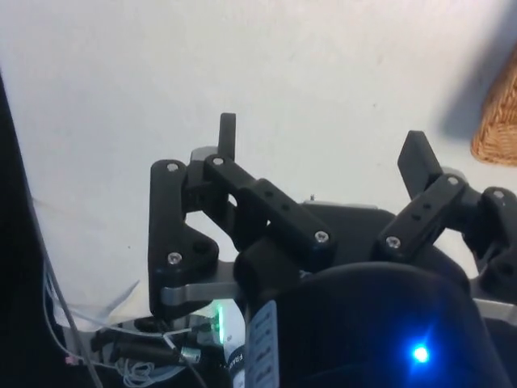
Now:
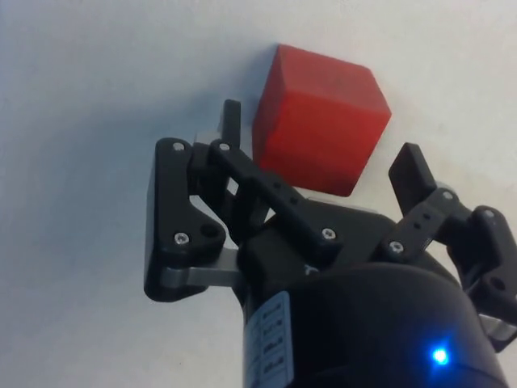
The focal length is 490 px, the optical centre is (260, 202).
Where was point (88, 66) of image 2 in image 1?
out of view
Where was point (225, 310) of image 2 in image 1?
[171, 81]
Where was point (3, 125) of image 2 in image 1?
out of view
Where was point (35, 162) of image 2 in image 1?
out of view
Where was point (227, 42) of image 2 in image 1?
out of view
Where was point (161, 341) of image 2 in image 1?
[140, 118]
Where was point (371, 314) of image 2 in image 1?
on the gripper
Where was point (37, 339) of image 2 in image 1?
[62, 134]
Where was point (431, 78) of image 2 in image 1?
out of view
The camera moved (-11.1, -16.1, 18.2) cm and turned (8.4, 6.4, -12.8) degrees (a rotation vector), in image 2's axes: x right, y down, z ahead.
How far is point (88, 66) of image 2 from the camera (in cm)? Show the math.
Match in image 1: out of view, so can't triangulate
Depth ≈ 25.1 cm
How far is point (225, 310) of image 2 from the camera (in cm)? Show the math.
Match in image 1: (171, 81)
Lens distortion: small
Without the rotation = (171, 81) rotated by (-8.4, -6.4, 12.8) degrees = (138, 130)
Disparity in y = 130 - 310 = -180 px
Pixels from centre = 130 - 202 = -72 px
Depth = (focal length · move down - pixels from centre · move ahead) / disparity = (490 · (-16.1) - (-72) · 18.2) / (-180) = (-7889 - (-1310.4)) / (-180) = -6578.6 / (-180) = 36.5 cm
